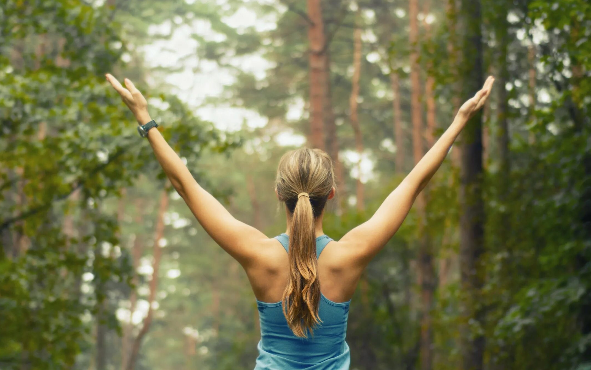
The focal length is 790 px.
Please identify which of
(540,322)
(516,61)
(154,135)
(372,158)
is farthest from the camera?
(372,158)

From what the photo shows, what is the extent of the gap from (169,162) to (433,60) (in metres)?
10.00

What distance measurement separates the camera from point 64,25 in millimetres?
10872

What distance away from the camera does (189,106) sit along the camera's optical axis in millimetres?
10927

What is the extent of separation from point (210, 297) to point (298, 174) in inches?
1618

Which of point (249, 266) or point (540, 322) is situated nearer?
point (249, 266)

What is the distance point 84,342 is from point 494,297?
8960 millimetres

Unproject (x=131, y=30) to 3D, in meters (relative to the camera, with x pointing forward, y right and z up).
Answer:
(25.14, -5.18, 4.87)

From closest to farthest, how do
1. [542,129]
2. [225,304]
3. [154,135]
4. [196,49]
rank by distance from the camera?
[154,135] < [542,129] < [196,49] < [225,304]

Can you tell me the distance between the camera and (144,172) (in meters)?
11.1

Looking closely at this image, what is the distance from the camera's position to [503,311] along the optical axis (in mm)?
11976

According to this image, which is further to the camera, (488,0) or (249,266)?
(488,0)

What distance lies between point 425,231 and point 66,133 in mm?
7619

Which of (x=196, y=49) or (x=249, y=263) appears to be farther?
(x=196, y=49)

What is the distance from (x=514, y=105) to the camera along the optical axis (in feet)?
54.4

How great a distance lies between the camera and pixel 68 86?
1019 cm

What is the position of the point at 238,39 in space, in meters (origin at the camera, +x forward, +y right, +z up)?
(26.88, -1.92, 4.93)

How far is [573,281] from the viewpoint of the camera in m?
11.1

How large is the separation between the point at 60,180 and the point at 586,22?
21.9 feet

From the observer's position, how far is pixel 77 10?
10811 mm

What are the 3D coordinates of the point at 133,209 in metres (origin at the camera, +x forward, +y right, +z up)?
(37.44, -7.61, -1.15)

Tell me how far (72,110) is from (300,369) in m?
7.76

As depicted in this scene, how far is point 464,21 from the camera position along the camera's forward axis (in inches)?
493
